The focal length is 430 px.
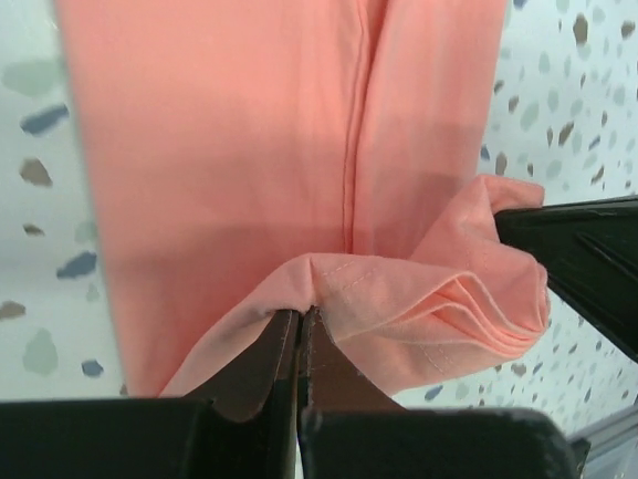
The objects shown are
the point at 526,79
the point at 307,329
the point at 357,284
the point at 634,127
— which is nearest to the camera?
the point at 307,329

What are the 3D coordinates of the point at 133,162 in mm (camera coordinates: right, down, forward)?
(-74, -31, 172)

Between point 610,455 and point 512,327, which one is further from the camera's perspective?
point 610,455

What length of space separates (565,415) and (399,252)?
39.5 centimetres

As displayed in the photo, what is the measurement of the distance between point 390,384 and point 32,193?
0.167 metres

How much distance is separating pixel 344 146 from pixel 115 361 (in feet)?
0.486

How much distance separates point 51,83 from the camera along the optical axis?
153 millimetres

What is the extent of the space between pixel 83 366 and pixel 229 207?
0.311 feet

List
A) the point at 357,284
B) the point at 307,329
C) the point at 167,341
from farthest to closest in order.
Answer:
the point at 167,341 → the point at 357,284 → the point at 307,329

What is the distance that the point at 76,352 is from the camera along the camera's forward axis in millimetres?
186

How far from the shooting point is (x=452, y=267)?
0.581ft

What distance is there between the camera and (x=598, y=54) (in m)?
0.313

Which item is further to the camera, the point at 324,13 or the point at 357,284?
the point at 324,13

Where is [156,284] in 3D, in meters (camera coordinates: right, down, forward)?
(-0.072, 0.020, 0.190)

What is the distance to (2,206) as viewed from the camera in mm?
156

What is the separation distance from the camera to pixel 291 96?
0.641ft

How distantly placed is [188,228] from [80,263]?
1.77 inches

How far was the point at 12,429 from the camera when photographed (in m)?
0.032

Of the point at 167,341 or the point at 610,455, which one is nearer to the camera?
the point at 167,341

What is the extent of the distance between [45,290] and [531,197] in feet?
0.674

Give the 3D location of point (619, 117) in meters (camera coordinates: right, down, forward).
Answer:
(0.252, -0.102, 0.354)

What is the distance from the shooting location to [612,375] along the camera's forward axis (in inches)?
20.86

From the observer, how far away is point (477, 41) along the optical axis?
0.794 feet
